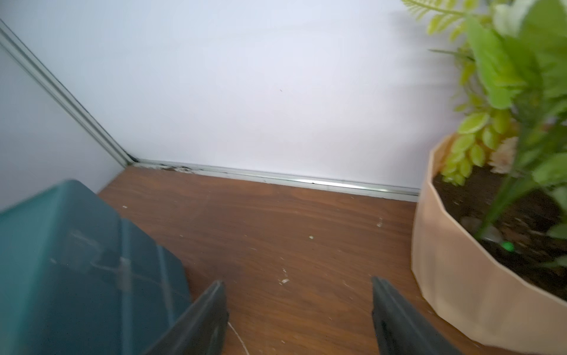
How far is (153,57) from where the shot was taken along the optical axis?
0.36m

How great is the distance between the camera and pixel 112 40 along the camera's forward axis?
1.195 feet

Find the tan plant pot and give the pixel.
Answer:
[454, 277]

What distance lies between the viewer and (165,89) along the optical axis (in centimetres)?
40.5

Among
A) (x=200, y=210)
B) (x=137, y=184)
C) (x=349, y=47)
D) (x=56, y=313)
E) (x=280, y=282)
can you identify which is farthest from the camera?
(x=137, y=184)

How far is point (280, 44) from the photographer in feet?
0.93

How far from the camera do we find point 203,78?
359mm

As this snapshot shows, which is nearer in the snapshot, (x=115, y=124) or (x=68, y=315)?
(x=68, y=315)

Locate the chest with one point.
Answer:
[77,261]

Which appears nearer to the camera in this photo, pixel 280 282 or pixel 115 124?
pixel 280 282

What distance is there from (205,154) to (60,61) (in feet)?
1.19

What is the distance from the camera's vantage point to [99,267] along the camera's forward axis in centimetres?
19.4

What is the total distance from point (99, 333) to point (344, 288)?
29.2cm

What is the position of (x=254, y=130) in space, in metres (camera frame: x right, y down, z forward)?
(-0.070, -0.092, 0.410)

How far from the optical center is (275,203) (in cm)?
46.8

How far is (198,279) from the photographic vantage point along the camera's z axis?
0.37 metres

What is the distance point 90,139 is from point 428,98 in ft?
2.89

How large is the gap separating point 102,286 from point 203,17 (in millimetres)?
334

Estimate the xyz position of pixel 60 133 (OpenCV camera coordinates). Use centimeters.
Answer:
(-64.6, -11.7, 55.7)
